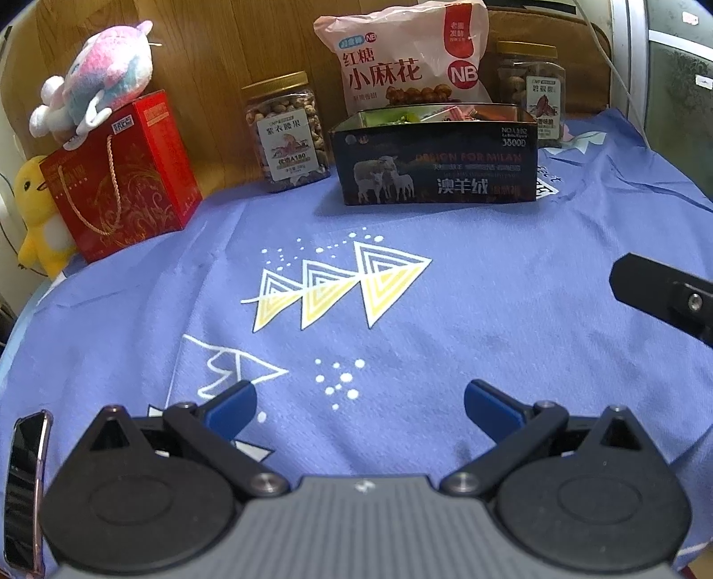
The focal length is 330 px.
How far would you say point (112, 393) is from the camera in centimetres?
19.9

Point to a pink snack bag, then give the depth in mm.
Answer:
(410,58), 336 mm

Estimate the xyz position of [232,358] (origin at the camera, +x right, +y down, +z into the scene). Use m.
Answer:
(-0.089, 0.036, 0.208)

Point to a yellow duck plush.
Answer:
(38, 214)

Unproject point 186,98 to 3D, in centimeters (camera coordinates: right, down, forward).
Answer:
(-27.1, -31.2, 37.5)

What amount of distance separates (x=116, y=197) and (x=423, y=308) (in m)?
0.405

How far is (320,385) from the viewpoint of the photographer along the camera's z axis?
7.37 inches

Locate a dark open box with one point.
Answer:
(439, 165)

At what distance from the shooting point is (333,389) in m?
0.184

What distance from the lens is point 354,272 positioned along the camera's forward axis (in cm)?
25.4

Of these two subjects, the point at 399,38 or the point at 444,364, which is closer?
the point at 444,364

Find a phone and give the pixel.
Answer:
(25, 490)

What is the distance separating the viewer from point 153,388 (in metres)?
0.199

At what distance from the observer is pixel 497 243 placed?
25.1 cm

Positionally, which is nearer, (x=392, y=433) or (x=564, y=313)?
(x=392, y=433)

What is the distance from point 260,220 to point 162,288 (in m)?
0.131

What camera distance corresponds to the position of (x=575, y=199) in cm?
27.5

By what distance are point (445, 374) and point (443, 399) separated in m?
0.016

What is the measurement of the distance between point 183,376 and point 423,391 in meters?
0.161

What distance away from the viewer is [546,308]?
19.7cm

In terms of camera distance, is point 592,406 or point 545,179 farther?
point 545,179

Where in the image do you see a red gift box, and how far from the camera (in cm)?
(123, 178), 32.5 cm

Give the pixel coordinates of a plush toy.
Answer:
(96,83)
